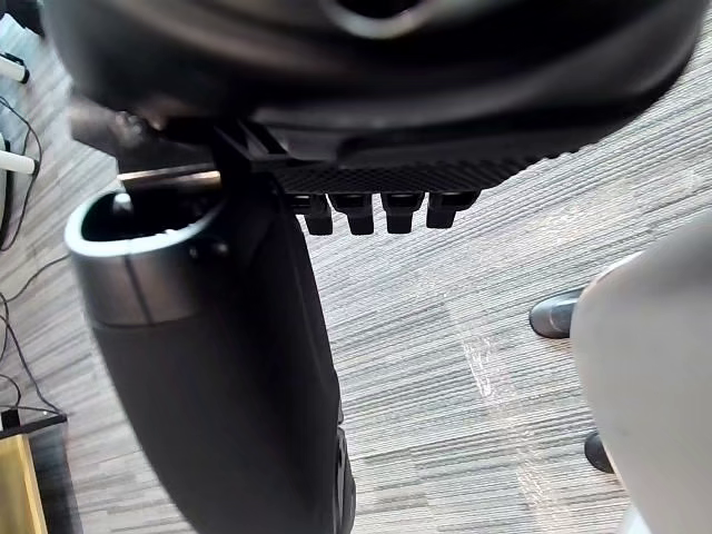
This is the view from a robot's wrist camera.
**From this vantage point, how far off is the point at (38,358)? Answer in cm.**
115.3 centimeters.

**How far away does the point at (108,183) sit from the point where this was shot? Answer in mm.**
1016 millimeters.

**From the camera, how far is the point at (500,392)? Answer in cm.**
55.4 centimeters.

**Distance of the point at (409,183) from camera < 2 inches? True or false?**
False.

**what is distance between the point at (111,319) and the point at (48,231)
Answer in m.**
1.541 meters.

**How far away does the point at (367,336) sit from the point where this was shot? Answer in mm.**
650 millimeters.

